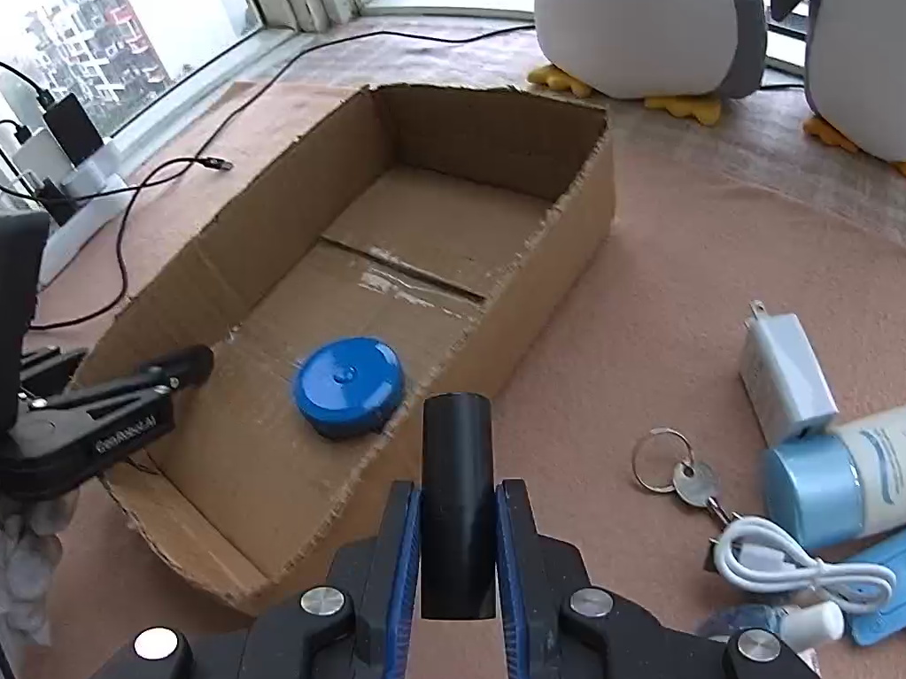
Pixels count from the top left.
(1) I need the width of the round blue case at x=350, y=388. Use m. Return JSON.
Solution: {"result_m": 0.050}
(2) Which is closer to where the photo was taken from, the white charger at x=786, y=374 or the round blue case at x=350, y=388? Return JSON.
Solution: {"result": "white charger"}
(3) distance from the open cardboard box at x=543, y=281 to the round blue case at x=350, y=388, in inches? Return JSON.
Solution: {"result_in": 3.7}
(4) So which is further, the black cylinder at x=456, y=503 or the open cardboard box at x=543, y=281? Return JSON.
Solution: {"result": "open cardboard box"}
